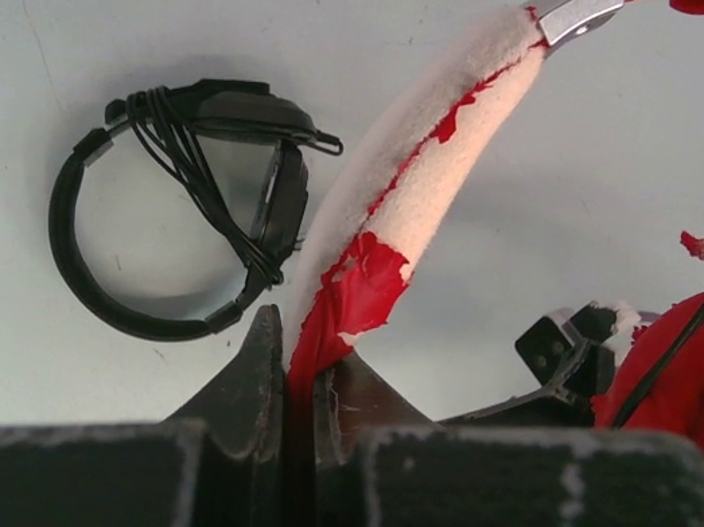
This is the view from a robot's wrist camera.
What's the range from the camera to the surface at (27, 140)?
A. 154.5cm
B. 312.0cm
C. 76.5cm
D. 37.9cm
D

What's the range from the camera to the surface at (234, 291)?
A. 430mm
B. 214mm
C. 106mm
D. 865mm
A

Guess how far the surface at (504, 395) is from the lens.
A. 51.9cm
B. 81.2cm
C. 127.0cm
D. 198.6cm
A

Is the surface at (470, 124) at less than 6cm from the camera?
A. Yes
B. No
B

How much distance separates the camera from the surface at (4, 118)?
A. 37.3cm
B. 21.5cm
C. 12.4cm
A

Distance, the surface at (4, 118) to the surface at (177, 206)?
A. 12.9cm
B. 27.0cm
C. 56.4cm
A

